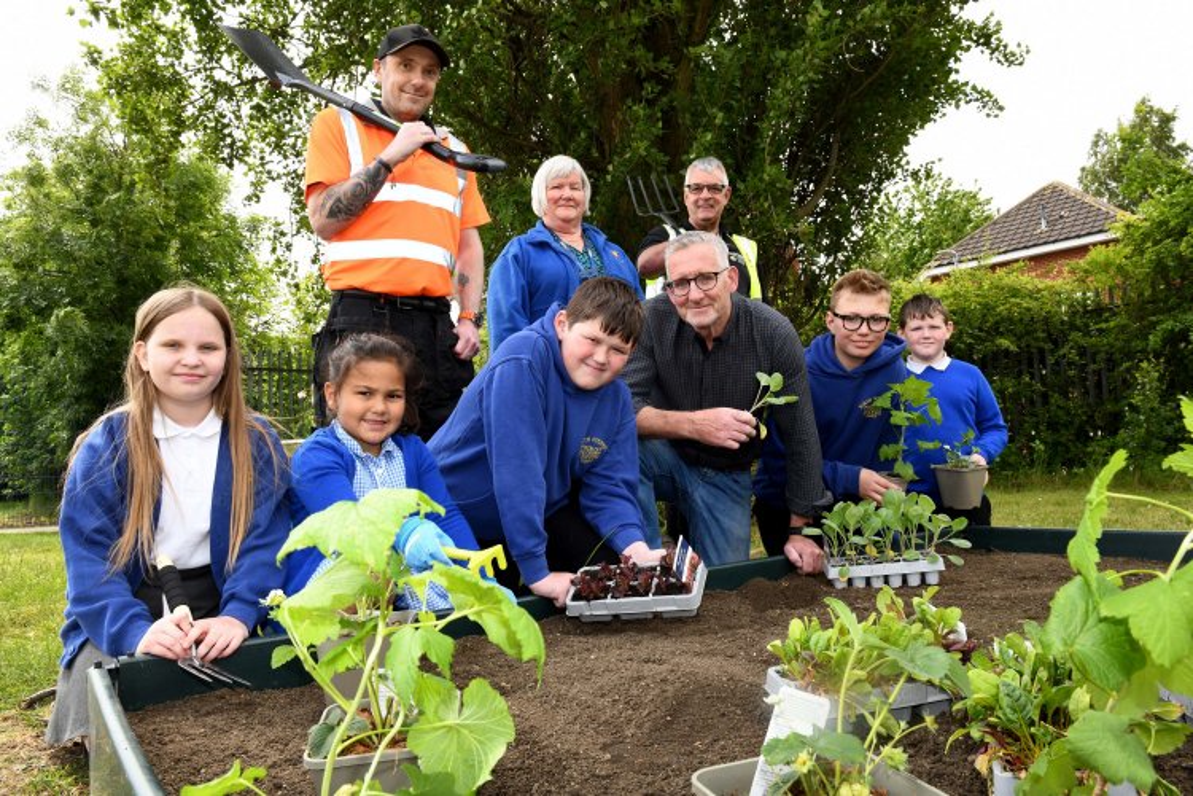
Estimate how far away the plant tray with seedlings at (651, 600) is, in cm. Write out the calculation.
Edges: (566, 614), (707, 568)
True size ~ 38.8 cm
Size in pixels = sqrt((707 - 566)**2 + (614 - 568)**2) = 148 px
Focal length ~ 900 px
Depth = focal length * true size / size in pixels = 900 * 38.8 / 148 = 235.9 cm
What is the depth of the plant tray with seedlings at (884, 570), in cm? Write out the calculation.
Edges: (825, 576), (945, 568)
True size ~ 36.7 cm
Size in pixels = sqrt((945 - 825)**2 + (576 - 568)**2) = 120 px
Depth = focal length * true size / size in pixels = 900 * 36.7 / 120 = 275.2 cm
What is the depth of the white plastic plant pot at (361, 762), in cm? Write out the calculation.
Edges: (302, 756), (413, 756)
True size ~ 14.7 cm
Size in pixels = 413 - 302 = 111 px
Depth = focal length * true size / size in pixels = 900 * 14.7 / 111 = 119.2 cm
